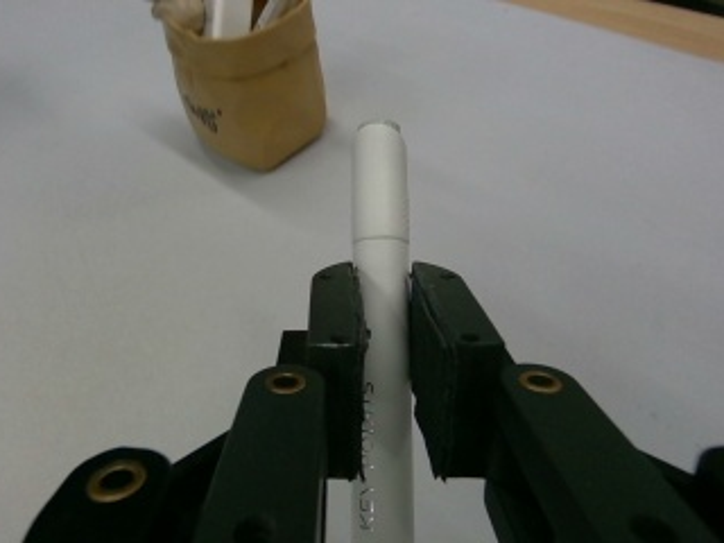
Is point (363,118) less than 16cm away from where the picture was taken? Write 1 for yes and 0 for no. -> 0
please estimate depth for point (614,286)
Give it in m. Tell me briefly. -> Point (614,286) is at a depth of 0.213m.
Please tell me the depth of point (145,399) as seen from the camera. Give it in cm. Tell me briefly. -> The estimated depth of point (145,399) from the camera is 19.2cm.
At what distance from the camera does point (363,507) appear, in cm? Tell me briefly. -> From the lens, point (363,507) is about 9.0cm away.
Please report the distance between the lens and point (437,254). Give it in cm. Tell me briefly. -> From where the picture was taken, point (437,254) is about 22.8cm away.
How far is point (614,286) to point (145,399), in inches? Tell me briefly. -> The estimated distance from point (145,399) to point (614,286) is 7.8in.
